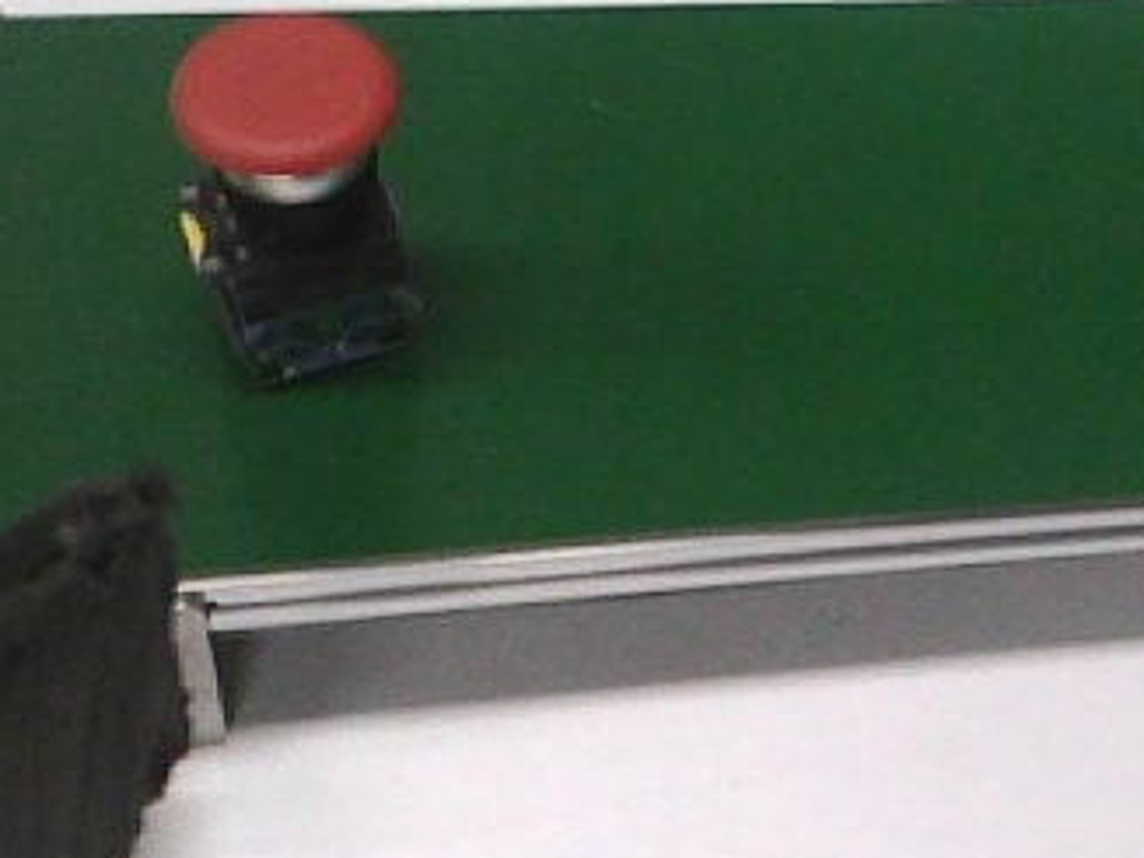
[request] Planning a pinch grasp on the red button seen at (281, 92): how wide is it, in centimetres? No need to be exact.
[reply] 4 cm
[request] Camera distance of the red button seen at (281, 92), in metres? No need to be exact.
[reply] 0.31 m
